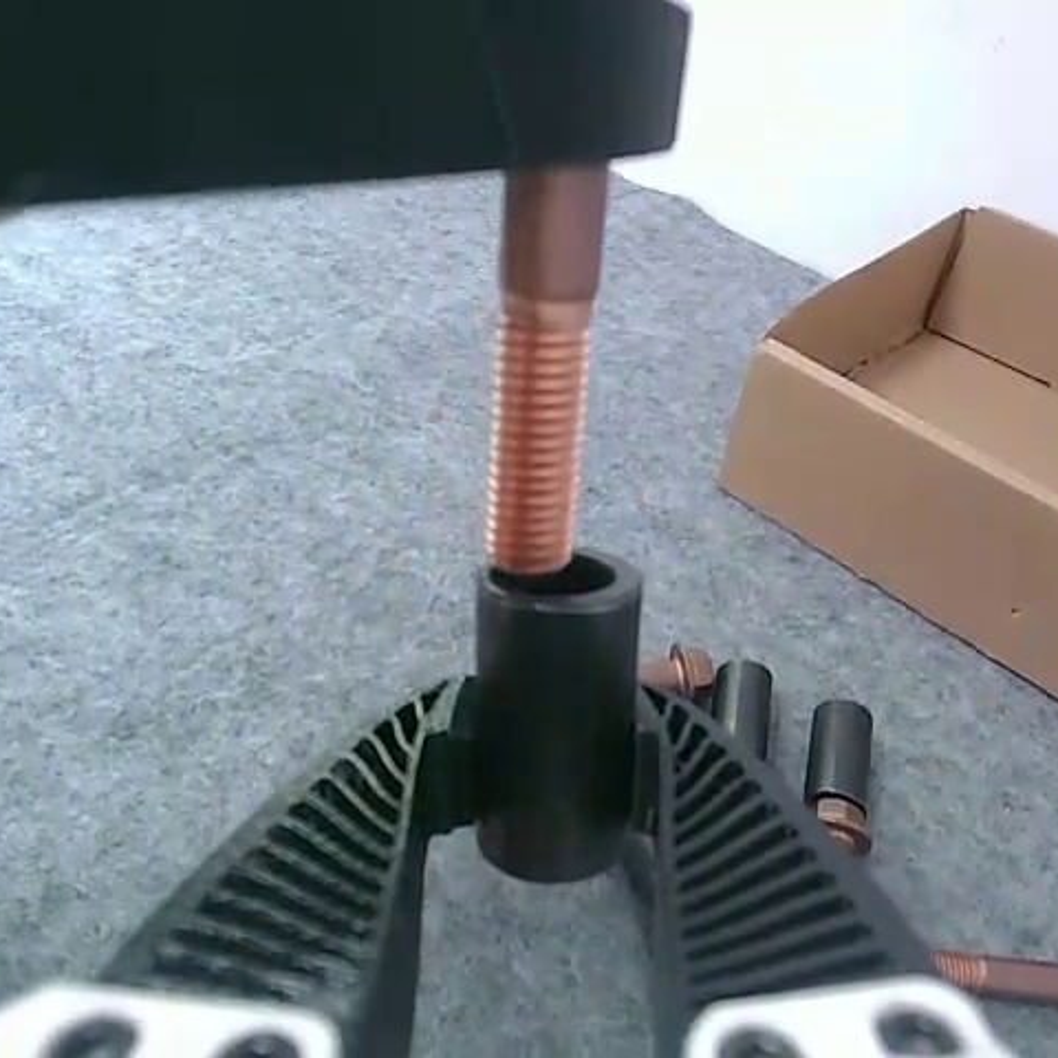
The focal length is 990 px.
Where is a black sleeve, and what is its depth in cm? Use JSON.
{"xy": [556, 728], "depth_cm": 12.0}
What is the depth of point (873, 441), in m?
0.333
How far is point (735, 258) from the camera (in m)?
0.526
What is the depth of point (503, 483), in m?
0.116
